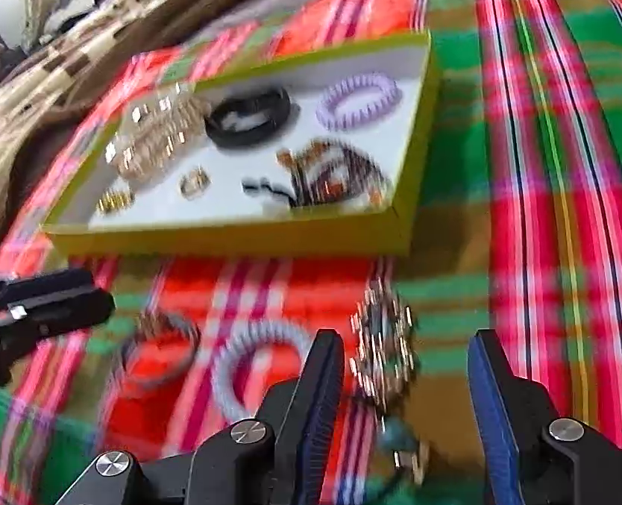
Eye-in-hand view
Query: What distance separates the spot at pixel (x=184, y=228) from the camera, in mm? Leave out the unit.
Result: 227
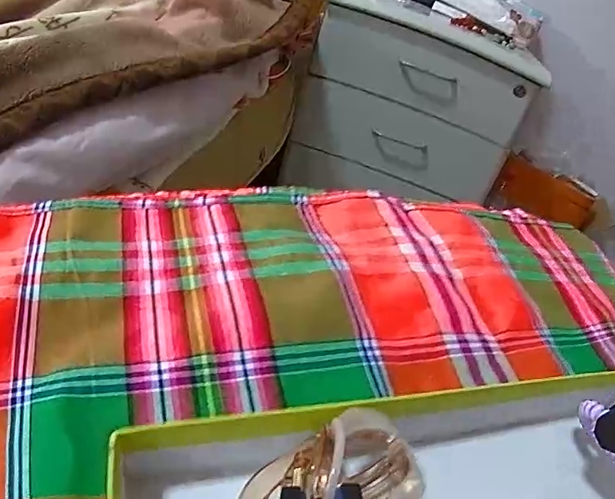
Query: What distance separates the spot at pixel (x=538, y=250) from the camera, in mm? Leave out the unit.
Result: 367
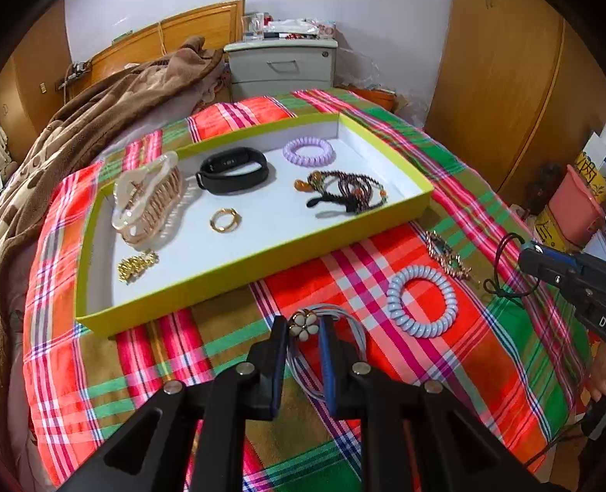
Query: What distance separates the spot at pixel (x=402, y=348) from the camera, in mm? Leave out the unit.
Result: 126
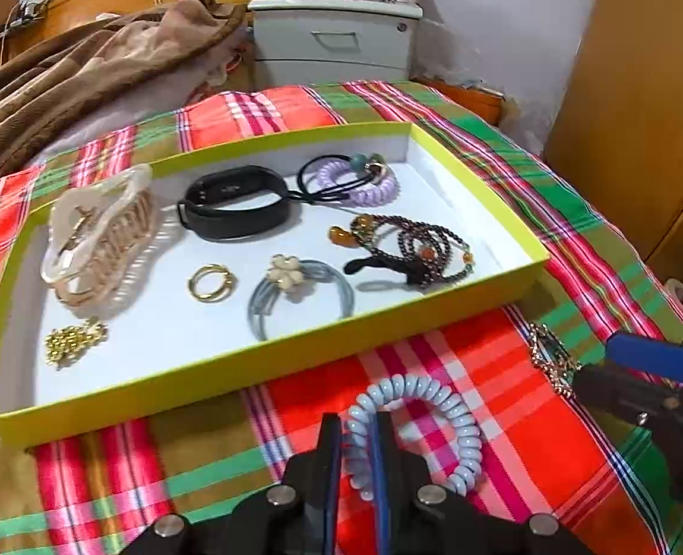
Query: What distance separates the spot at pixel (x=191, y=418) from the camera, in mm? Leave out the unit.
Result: 132
